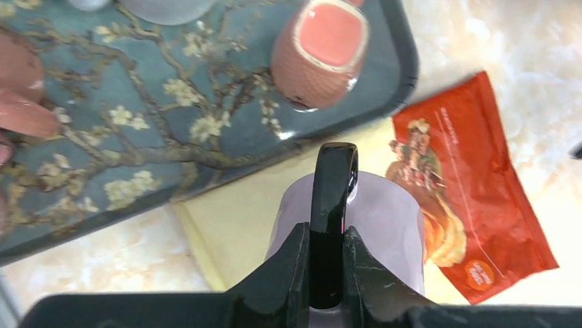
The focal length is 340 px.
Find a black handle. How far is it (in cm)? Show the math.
Pixel: (337, 167)
Endpoints: (321, 308), (339, 143)
Apparent span = √((339 − 321)² + (308 − 143)²) = 166 px
Physical span ≈ 6.0 cm
Depth = focal length × physical span ÷ apparent span = 340 × 6.0 ÷ 166 = 12.3 cm
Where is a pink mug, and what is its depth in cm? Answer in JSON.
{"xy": [14, 113], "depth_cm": 20.4}
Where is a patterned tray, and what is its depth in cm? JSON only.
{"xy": [185, 122], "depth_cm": 27.7}
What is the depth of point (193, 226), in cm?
27.6
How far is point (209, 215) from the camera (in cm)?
27.5
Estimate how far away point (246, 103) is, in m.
0.283
